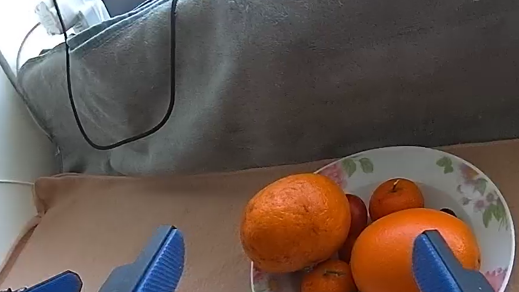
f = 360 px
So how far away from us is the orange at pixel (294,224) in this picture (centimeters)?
20.0 cm
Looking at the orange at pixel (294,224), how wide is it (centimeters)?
6.9 cm
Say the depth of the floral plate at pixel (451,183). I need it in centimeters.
24.8 cm
